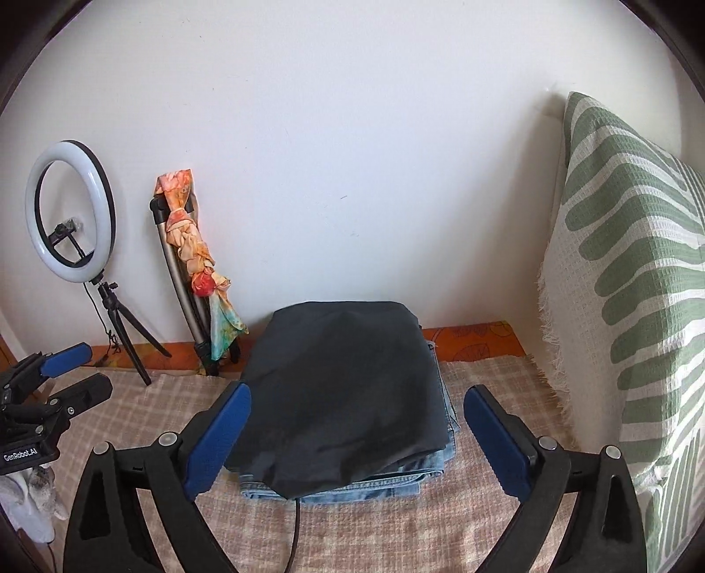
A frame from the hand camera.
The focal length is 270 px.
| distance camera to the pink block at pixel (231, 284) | Not found. |
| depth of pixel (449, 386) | 35.4 cm. |
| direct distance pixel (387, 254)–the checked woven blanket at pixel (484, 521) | 36.8 cm. |
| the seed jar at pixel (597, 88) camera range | Not in frame. |
